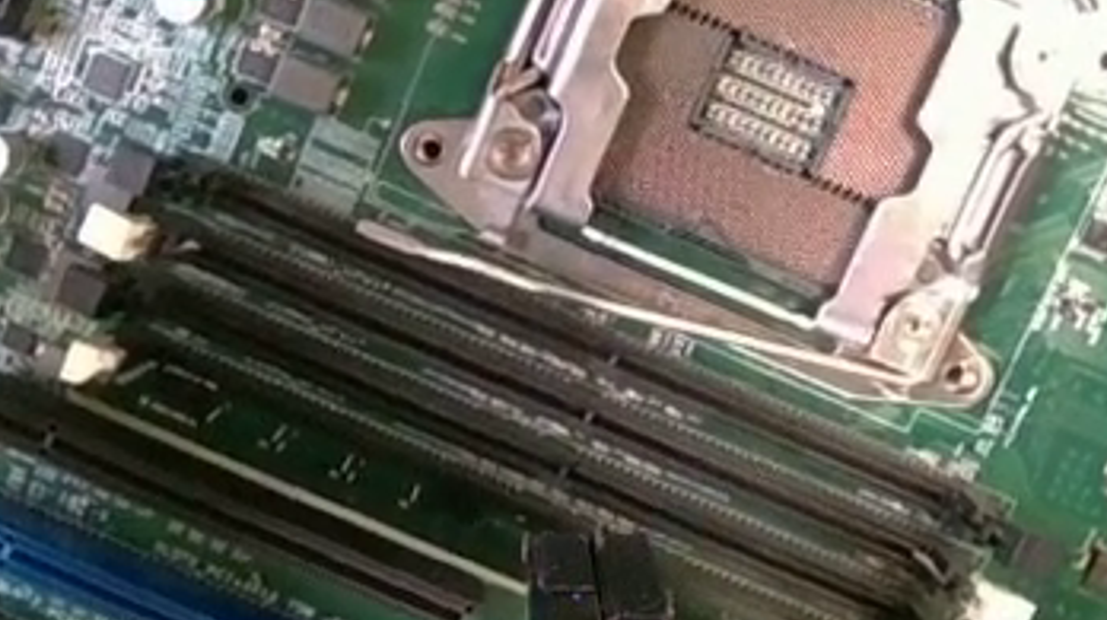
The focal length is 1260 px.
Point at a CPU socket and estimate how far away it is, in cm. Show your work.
Position in the image: (787, 77)
Endpoints: (523, 14), (1030, 183)
Apparent size = sqrt((1030 - 523)^2 + (183 - 14)^2) = 534 px
True size ≈ 8.3 cm
Depth = focal length * true size / apparent size = 1260 * 8.3 / 534 = 19.6 cm
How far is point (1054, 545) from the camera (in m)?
0.187
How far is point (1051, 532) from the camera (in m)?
0.205
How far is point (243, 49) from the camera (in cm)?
20.3
